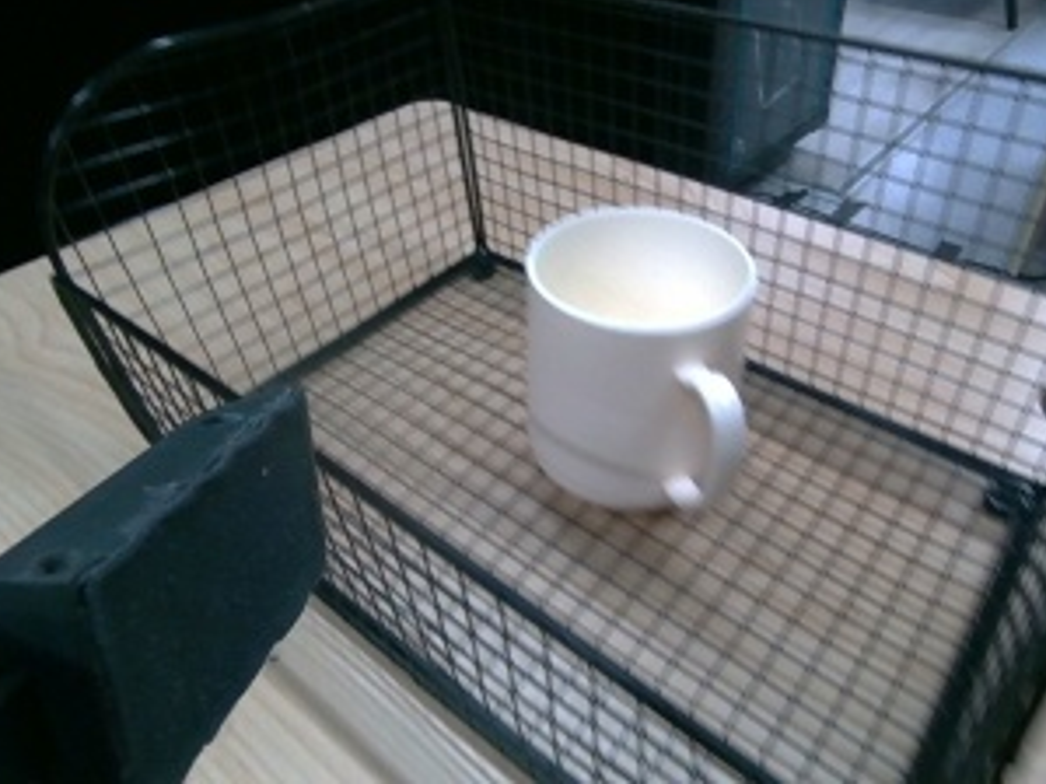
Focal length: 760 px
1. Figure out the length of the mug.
Approx. 115 millimetres.
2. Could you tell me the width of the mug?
Approx. 73 millimetres.
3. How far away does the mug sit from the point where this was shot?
Approx. 240 millimetres.
